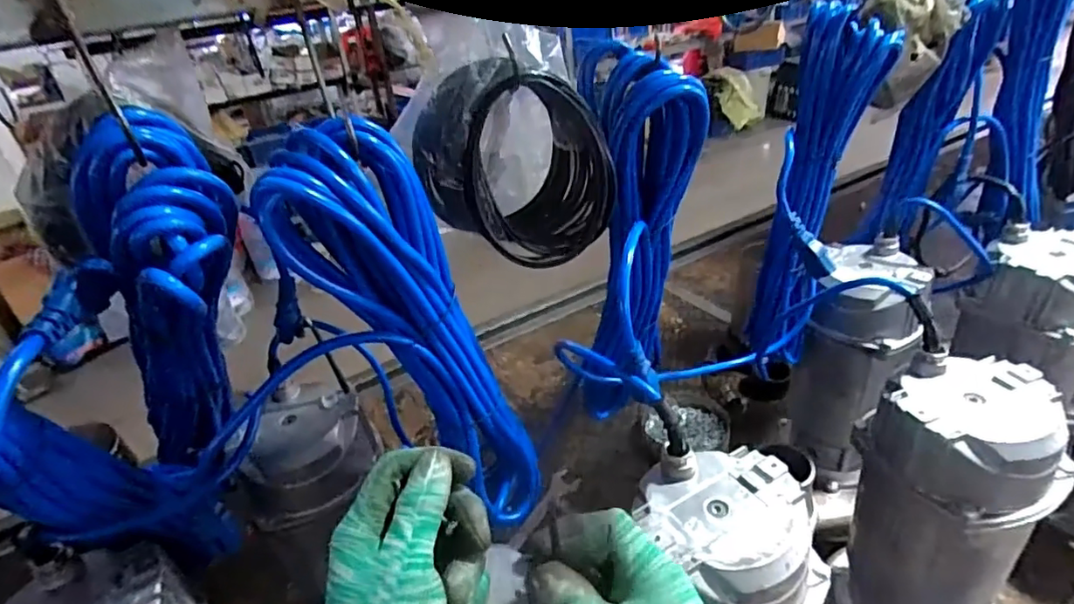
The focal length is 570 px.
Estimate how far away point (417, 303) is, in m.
0.373
